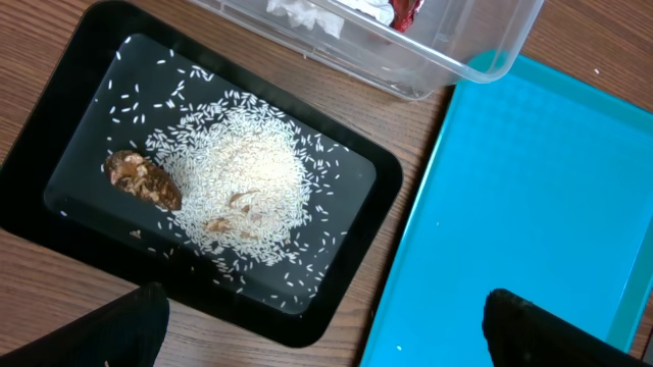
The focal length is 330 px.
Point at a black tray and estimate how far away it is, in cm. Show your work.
Position in the image: (61, 143)
Edge pixels: (39, 100), (355, 272)
Size in pixels = √((355 - 39)² + (272 - 100)²) = 360 px
Real size ≈ 27.1 cm
Distance = focal length × real size / size in pixels = 330 × 27.1 / 360 = 24.8 cm
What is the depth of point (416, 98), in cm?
31.1
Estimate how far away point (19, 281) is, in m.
0.27
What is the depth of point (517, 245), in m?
0.35
